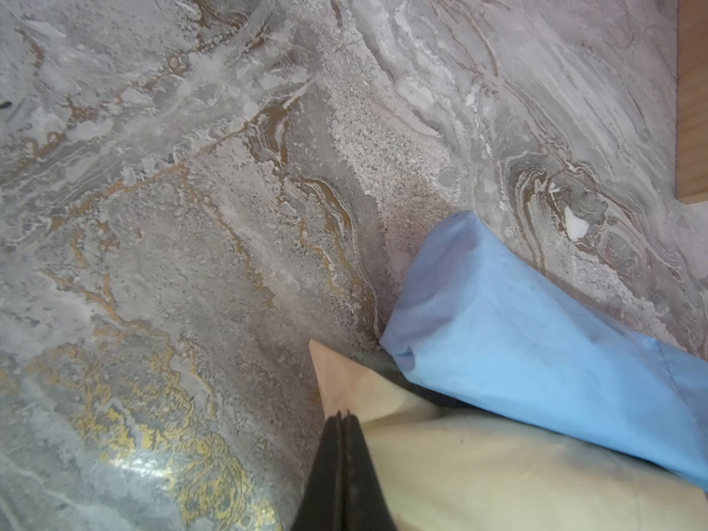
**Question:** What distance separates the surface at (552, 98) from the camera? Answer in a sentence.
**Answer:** The depth of the surface at (552, 98) is 204 millimeters.

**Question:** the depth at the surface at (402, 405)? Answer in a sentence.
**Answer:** In camera coordinates, the surface at (402, 405) has a depth of 120 millimeters.

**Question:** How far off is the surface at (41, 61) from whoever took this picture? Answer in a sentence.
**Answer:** The z-distance from the camera to the surface at (41, 61) is 120 millimeters.

